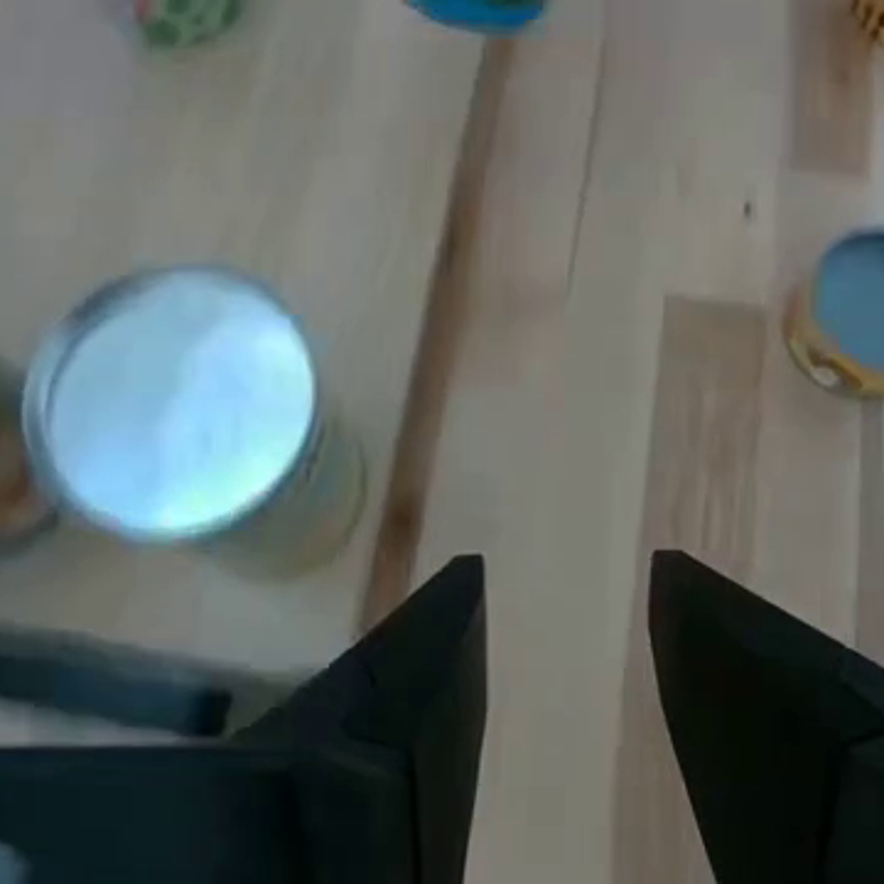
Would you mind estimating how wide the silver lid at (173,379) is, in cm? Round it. 7 cm
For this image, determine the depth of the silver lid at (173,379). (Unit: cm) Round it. 19 cm
